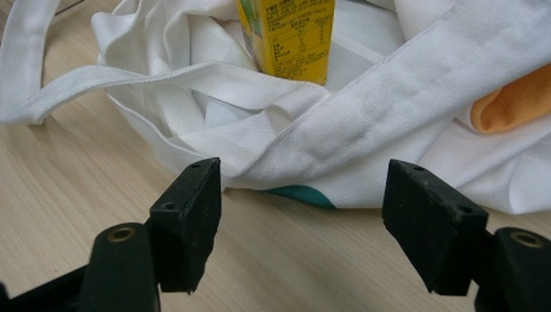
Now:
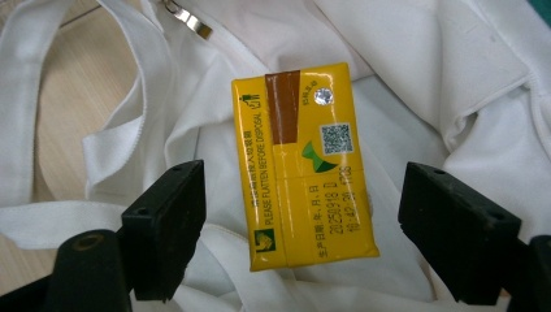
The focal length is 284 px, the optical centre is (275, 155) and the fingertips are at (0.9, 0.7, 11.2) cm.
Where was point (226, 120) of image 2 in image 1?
[212, 10]
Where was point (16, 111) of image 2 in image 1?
[24, 68]
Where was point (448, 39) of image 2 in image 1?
out of view
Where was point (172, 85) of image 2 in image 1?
out of view
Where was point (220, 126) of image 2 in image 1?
[208, 22]
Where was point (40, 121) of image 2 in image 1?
[46, 77]
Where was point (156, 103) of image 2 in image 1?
out of view
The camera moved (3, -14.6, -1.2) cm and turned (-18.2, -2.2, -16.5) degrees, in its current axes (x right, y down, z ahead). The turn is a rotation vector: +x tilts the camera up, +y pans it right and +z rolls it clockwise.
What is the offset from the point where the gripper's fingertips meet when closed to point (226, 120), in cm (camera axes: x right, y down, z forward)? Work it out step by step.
Match in image 1: (212, 10)
Lens distortion: small
With the camera's turn undone = (212, 10) rotated by (18.2, 2.2, 16.5) degrees = (278, -144)
Parallax in y = -144 - 120 = -264 px
Pixels from centre = -144 - 155 = -299 px
Depth = (focal length * move down - pixels from centre * move ahead) / parallax = (284 * (-14.6) - (-299) * (-1.2)) / (-264) = (-4146.4 - 358.8) / (-264) = -4505.2 / (-264) = 17.1 cm
Right of the camera = (x - centre x) * depth / focal length = (226 - 275) * 17.1 / 284 = -3.0 cm
Down from the camera = (y - centre y) * depth / focal length = (120 - 155) * 17.1 / 284 = -2.1 cm
From the fingertips = (right, down, depth) - fingertips = (-3.0, -2.1, 17.1) - (0.9, 0.7, 11.2) = (-3.9, -2.8, 5.9) cm
Between the fingers? no
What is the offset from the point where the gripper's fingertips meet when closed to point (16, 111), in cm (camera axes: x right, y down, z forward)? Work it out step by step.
Match in image 1: (24, 68)
Lens distortion: small
With the camera's turn undone = (24, 68) rotated by (18.2, 2.2, 16.5) degrees = (47, -124)
Parallax in y = -124 - 111 = -235 px
Pixels from centre = -124 - 155 = -279 px
Depth = (focal length * move down - pixels from centre * move ahead) / parallax = (284 * (-14.6) - (-279) * (-1.2)) / (-235) = (-4146.4 - 334.8) / (-235) = -4481.2 / (-235) = 19.1 cm
Right of the camera ≈ -17.6 cm
Down from the camera ≈ -3.0 cm
From the fingertips = (right, down, depth) - fingertips = (-17.6, -3.0, 19.1) - (0.9, 0.7, 11.2) = (-18.5, -3.7, 7.9) cm
Between the fingers? no
